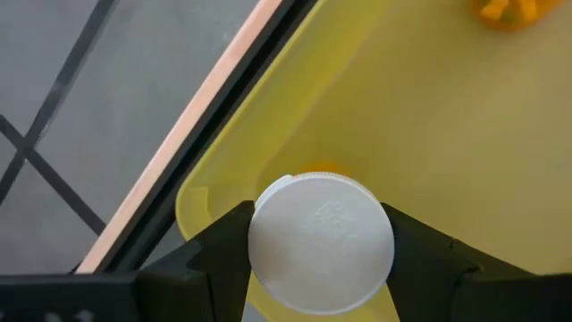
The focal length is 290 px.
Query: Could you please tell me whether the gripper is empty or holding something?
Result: Holding something
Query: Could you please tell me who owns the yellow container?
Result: I'm afraid the photo can't tell me who owns it.
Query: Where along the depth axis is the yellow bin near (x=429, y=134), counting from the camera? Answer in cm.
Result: 16.8
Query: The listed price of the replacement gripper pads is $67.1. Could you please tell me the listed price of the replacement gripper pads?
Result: $67.1
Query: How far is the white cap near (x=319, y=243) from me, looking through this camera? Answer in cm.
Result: 8.6
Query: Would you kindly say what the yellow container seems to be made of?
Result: It seems to be made of plastic.
